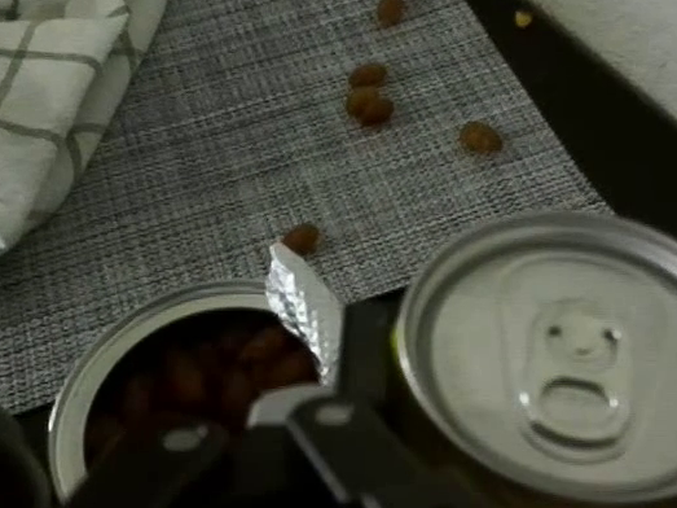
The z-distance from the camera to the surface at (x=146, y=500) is 0.10 metres.
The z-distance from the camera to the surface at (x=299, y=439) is 0.12 metres.
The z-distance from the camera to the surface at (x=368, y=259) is 0.35 metres.
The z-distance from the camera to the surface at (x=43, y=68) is 0.36 metres.
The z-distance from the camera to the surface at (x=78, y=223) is 0.37 metres.
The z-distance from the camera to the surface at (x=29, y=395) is 0.32 metres.
